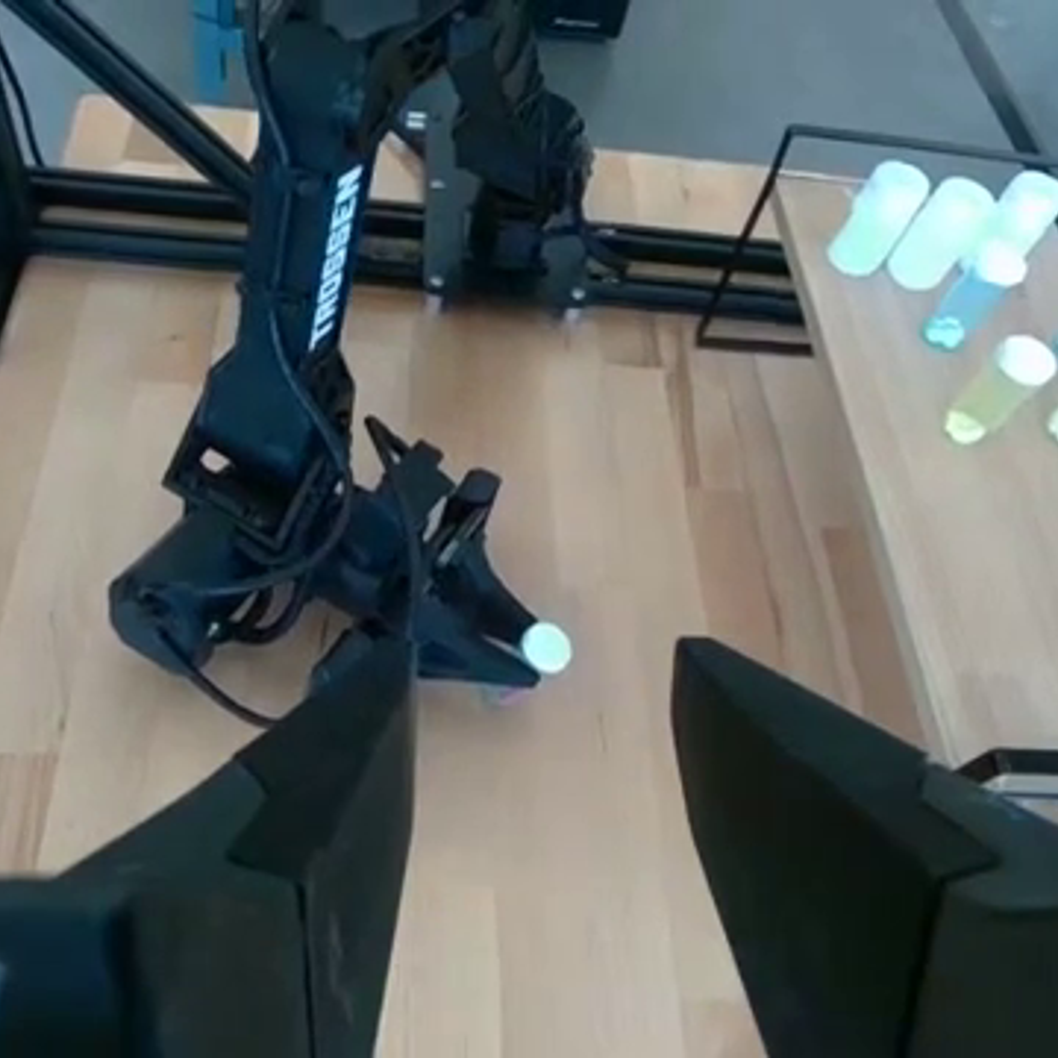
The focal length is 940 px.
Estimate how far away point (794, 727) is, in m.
0.079
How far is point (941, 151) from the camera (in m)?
0.587
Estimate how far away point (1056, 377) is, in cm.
54.4
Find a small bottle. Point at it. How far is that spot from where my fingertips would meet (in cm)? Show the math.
Where the fingertips would meet: pixel (533, 680), depth ≈ 10.9 cm
Small bottle: pixel (1018, 371), depth ≈ 46.4 cm
Forward = object depth - fingertip depth = 46.4 - 10.9 = 35.5 cm
Right of the fingertips ≈ 27.6 cm
Down from the fingertips ≈ -9.2 cm
Distance = sqrt(forward^2 + right^2 + down^2) = sqrt(35.5^2 + 27.6^2 + (-9.2)^2) = 45.9 cm
